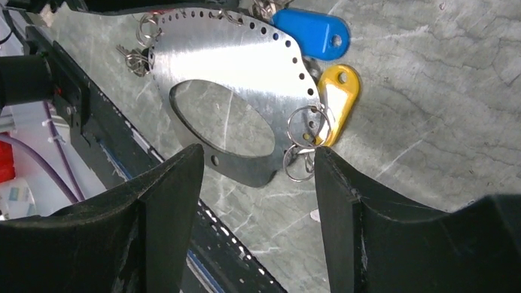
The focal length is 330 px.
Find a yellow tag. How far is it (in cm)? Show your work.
Location: (339, 85)
Edges: (336, 139), (339, 64)
Apparent size = sqrt((339 - 336)^2 + (139 - 64)^2) = 75 px
Real size ≈ 4.0 cm
Depth = focal length * real size / apparent size = 330 * 4.0 / 75 = 17.6 cm
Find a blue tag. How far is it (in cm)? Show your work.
Location: (320, 32)
Edges: (306, 55), (314, 13)
Apparent size = sqrt((314 - 306)^2 + (55 - 13)^2) = 43 px
Real size ≈ 2.2 cm
Depth = focal length * real size / apparent size = 330 * 2.2 / 43 = 16.9 cm
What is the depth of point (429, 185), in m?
0.150
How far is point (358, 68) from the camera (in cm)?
16.2
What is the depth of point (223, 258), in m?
0.272
